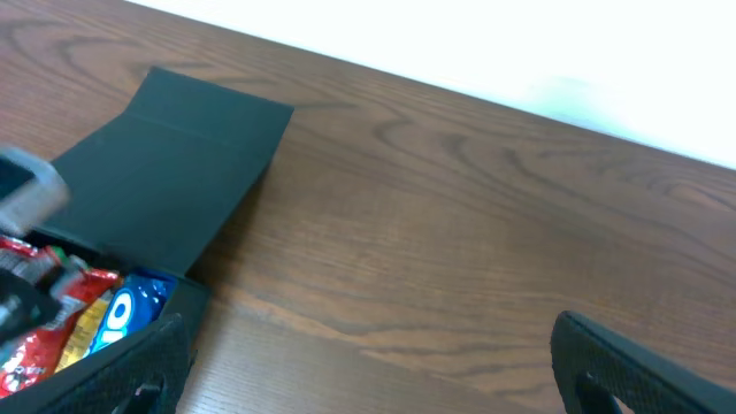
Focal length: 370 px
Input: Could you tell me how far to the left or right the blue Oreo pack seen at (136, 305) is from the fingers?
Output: 0.197 metres to the left, more or less.
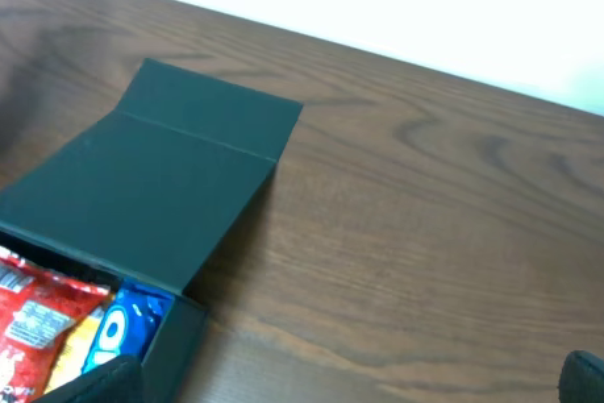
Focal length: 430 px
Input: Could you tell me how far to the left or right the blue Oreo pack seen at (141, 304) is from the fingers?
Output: 0.162 metres to the left, more or less.
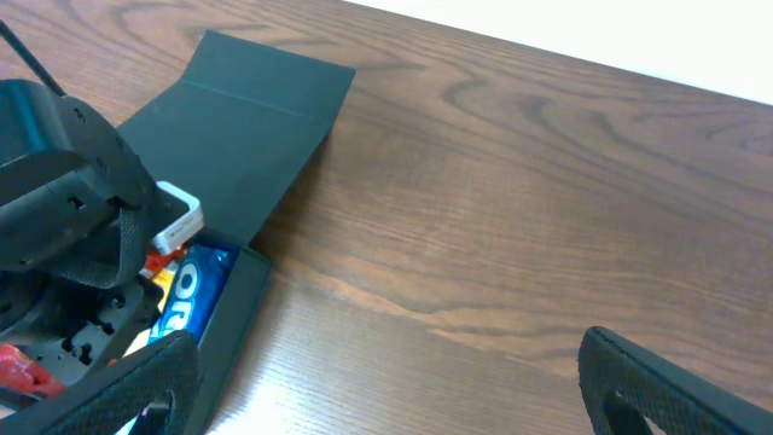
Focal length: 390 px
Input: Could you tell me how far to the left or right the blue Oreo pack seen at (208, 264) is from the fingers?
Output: 0.150 metres to the left, more or less.
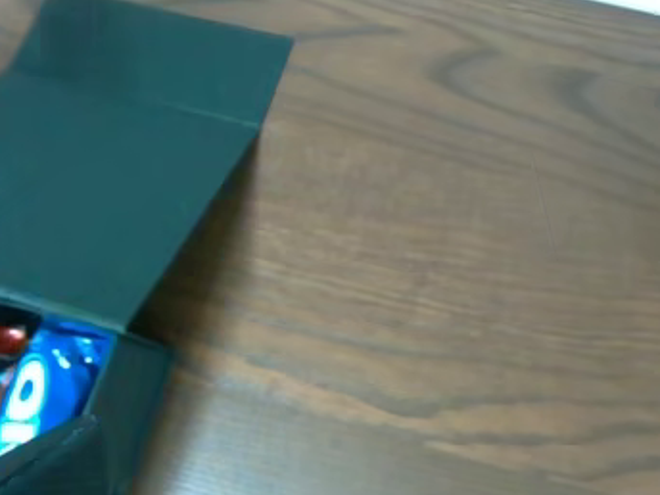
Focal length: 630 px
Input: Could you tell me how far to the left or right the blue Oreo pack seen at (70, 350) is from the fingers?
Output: 0.178 metres to the left, more or less.
